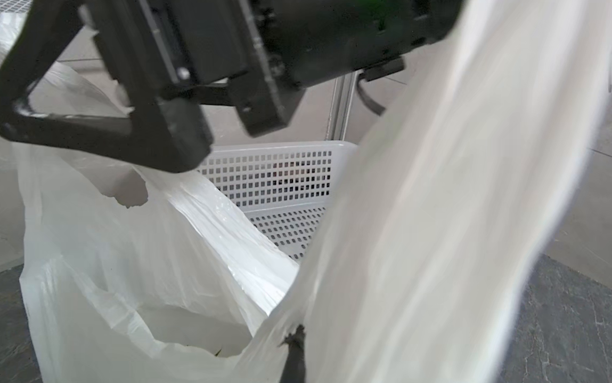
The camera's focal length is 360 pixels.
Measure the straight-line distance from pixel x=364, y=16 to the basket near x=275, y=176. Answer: As the crow flies, pixel x=364, y=16 to the basket near x=275, y=176 is 19.6 inches.
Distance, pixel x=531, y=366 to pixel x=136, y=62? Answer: Between pixel x=531, y=366 and pixel x=136, y=62, the distance is 21.0 inches.
